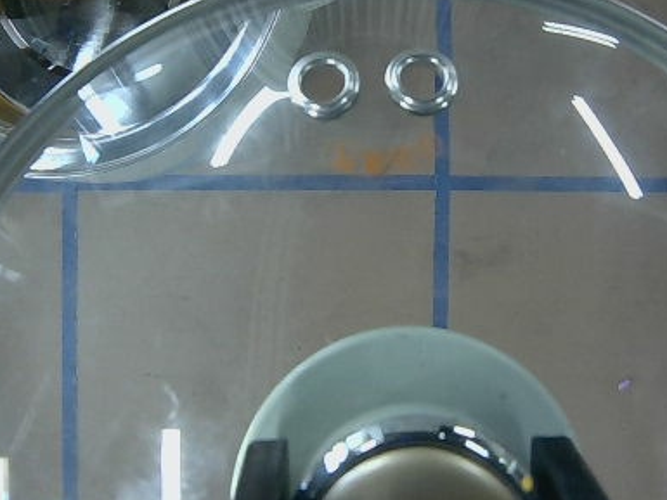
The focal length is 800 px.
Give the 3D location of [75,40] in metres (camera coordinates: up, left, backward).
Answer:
(0.125, 0.153, -0.471)

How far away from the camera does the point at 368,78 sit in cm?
22.8

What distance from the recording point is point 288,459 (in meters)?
0.147

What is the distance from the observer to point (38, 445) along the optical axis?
0.236 m

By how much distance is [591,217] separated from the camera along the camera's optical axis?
19.66 inches

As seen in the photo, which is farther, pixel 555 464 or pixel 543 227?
pixel 543 227

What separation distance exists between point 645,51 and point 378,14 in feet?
0.233

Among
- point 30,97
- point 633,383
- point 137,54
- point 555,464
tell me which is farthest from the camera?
point 633,383

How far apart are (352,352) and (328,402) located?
12 millimetres

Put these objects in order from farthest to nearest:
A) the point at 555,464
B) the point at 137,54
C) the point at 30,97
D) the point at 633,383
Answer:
the point at 633,383 > the point at 30,97 > the point at 137,54 > the point at 555,464

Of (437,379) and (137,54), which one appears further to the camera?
(137,54)

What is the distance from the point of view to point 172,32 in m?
0.205

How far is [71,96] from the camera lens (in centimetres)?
20.7

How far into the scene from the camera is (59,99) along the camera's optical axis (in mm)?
206

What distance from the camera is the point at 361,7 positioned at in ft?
0.687

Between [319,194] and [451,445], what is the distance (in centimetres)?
37.5

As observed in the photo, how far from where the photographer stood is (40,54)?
0.472 metres

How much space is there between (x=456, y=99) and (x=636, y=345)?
33.2cm

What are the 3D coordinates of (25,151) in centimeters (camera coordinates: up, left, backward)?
(2.6, 8.0, -20.7)

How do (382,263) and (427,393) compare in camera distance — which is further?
(382,263)

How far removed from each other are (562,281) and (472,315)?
62 millimetres

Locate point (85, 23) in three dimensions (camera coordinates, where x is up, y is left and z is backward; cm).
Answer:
(13.4, 14.7, -46.9)
